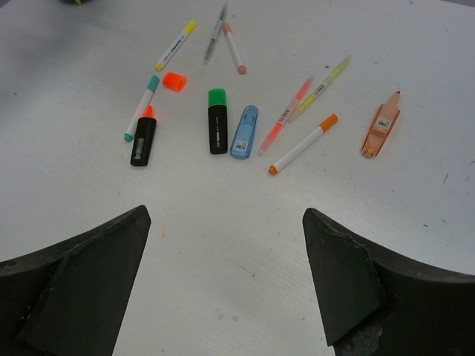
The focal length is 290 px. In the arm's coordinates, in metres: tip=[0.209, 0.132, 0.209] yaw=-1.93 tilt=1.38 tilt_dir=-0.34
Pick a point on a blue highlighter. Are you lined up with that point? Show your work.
Blue highlighter: pixel (243, 131)
Spot straight below the gripper: (254, 280)
Gap right in the picture ≈ -0.008 m
Gap up in the picture ≈ 0.192 m
Picture right, in the arm's axes = (cos(yaw), sin(yaw)) = (cos(-1.93), sin(-1.93)) = (-0.352, -0.936)
Picture up, in the arm's axes = (-sin(yaw), cos(yaw)) = (0.936, -0.352)
Move = gap right × picture right + gap up × picture up = -0.008 × (-0.352, -0.936) + 0.192 × (0.936, -0.352) = (0.183, -0.060) m
New position = tip + move = (0.209, 0.132) + (0.183, -0.060) = (0.392, 0.072) m
Distance to move = √(0.183² + (-0.060)²) = 0.193 m
Lined up (within 0.02 m)? 0.193 ≥ 0.02, so no
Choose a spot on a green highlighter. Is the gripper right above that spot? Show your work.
Green highlighter: pixel (216, 120)
Spot straight below the gripper: (254, 280)
Gap right in the picture ≈ -0.047 m
Gap up in the picture ≈ 0.213 m
Picture right, in the arm's axes = (cos(yaw), sin(yaw)) = (cos(-1.93), sin(-1.93)) = (-0.352, -0.936)
Picture up, in the arm's axes = (-sin(yaw), cos(yaw)) = (0.936, -0.352)
Move = gap right × picture right + gap up × picture up = -0.047 × (-0.352, -0.936) + 0.213 × (0.936, -0.352) = (0.216, -0.031) m
New position = tip + move = (0.209, 0.132) + (0.216, -0.031) = (0.425, 0.101) m
Distance to move = √(0.216² + (-0.031)²) = 0.218 m
Lined up (within 0.02 m)? 0.218 ≥ 0.02, so no
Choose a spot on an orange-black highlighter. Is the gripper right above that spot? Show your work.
Orange-black highlighter: pixel (143, 137)
Spot straight below the gripper: (254, 280)
Gap right in the picture ≈ -0.151 m
Gap up in the picture ≈ 0.193 m
Picture right, in the arm's axes = (cos(yaw), sin(yaw)) = (cos(-1.93), sin(-1.93)) = (-0.352, -0.936)
Picture up, in the arm's axes = (-sin(yaw), cos(yaw)) = (0.936, -0.352)
Move = gap right × picture right + gap up × picture up = -0.151 × (-0.352, -0.936) + 0.193 × (0.936, -0.352) = (0.234, 0.073) m
New position = tip + move = (0.209, 0.132) + (0.234, 0.073) = (0.443, 0.205) m
Distance to move = √(0.234² + 0.073²) = 0.245 m
Lined up (within 0.02 m)? 0.245 ≥ 0.02, so no
